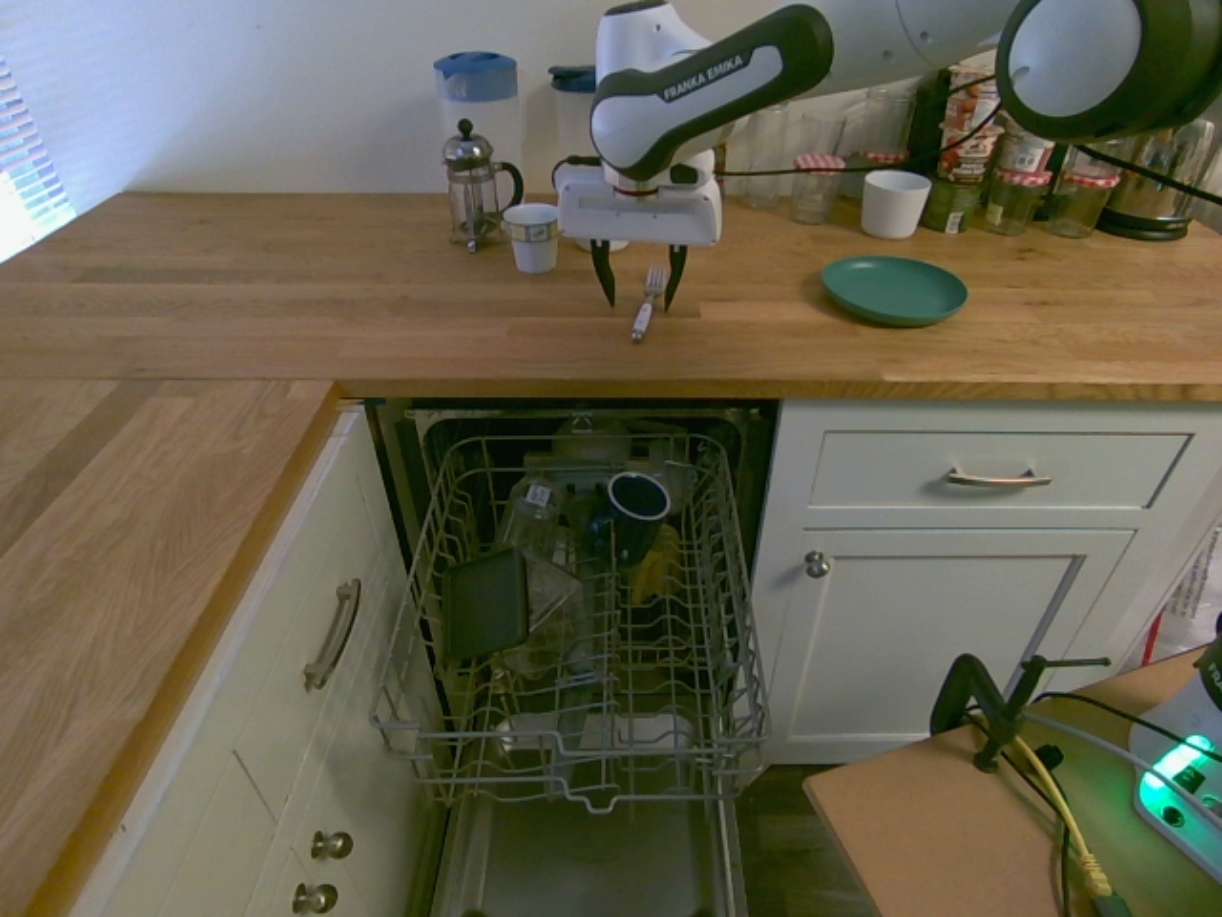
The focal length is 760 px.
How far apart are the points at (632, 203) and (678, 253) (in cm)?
8.3
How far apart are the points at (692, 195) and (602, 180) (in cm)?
10.8
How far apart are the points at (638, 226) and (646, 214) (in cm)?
1.8
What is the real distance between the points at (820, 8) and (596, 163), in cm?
36.3
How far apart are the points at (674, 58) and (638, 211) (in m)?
0.198
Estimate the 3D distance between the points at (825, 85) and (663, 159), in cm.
16.2
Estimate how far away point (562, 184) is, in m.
0.903
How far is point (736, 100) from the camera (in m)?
0.627
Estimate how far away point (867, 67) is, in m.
0.585
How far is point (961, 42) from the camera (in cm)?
54.6
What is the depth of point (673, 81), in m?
0.651
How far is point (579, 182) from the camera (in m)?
0.895
